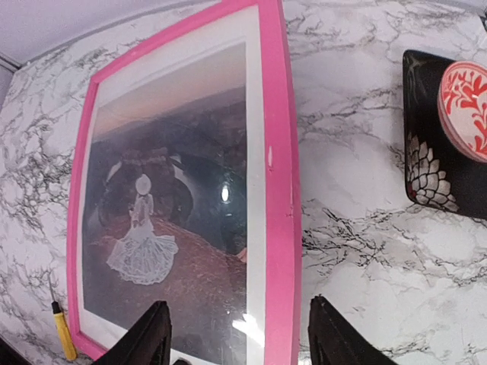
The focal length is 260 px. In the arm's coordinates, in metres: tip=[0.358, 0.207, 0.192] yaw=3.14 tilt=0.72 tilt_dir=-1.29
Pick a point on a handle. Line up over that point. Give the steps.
Handle: pixel (70, 351)
Spot straight below the gripper: (267, 282)
Offset right in the image: about -0.321 m
Offset up in the image: about -0.163 m
Image right, in the arm's axes = (cos(yaw), sin(yaw)) = (cos(3.14), sin(3.14)) = (-1.000, 0.002)
Image up, in the arm's axes = (-sin(yaw), cos(yaw)) = (-0.002, -1.000)
Move = offset right * image right + offset up * image up = -0.321 * (-1.000, 0.002) + (-0.163) * (-0.002, -1.000) = (0.321, 0.162) m
Goal = tip + move = (0.358, 0.207) + (0.321, 0.162) = (0.679, 0.369) m
Length of the move = sqrt(0.321^2 + 0.162^2) = 0.360 m
Lined up before the move (within 0.02 m)? 0.360 >= 0.02, so no
